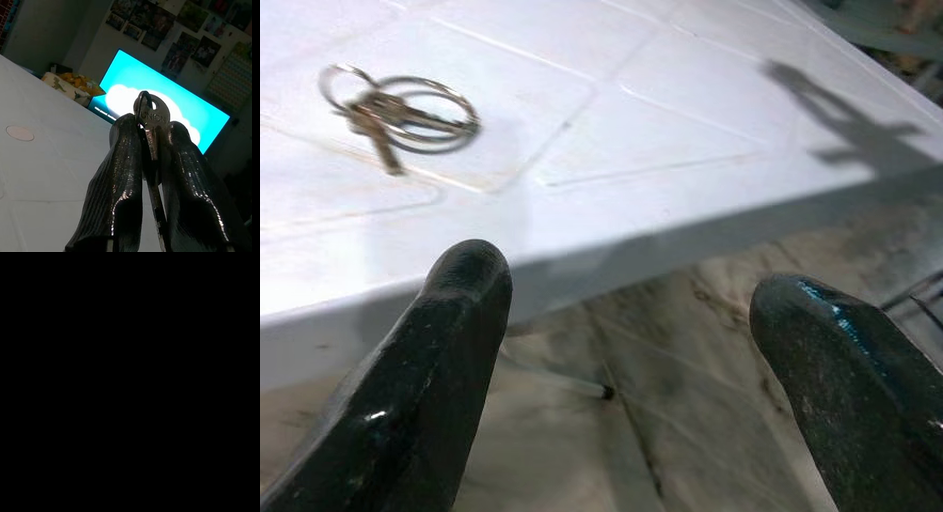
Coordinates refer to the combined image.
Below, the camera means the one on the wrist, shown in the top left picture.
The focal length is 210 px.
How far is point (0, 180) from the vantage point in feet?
0.840

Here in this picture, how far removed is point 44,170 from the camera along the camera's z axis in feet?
1.039

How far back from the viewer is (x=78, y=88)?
1.146 m

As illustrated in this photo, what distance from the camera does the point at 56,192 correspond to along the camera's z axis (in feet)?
0.944

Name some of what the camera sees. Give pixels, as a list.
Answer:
- lit turquoise screen (185, 100)

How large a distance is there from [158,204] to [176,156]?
21mm

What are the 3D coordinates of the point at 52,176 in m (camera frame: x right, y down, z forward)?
(-0.109, 0.075, 0.314)

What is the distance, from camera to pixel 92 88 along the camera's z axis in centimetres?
123.2

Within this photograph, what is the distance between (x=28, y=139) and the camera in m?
0.369

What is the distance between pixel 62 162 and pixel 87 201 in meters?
0.314

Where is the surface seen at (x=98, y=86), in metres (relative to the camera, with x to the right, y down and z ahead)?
(-0.171, -0.245, 1.296)

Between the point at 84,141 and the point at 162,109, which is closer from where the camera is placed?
the point at 162,109

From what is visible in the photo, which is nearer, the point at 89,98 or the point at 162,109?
the point at 162,109

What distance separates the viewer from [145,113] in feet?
0.316

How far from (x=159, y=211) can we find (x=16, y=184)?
0.795 ft

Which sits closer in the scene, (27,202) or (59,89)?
(27,202)

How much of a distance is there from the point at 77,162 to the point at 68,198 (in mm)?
102

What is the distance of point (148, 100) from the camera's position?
102mm
